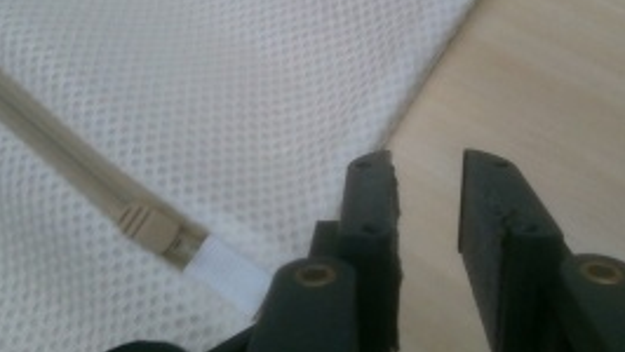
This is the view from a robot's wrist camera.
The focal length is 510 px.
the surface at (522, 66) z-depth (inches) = 6.5
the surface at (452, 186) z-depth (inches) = 6.2
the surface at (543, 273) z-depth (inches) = 2.7
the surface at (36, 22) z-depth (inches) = 8.3
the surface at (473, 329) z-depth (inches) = 5.7
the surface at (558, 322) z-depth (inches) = 2.6
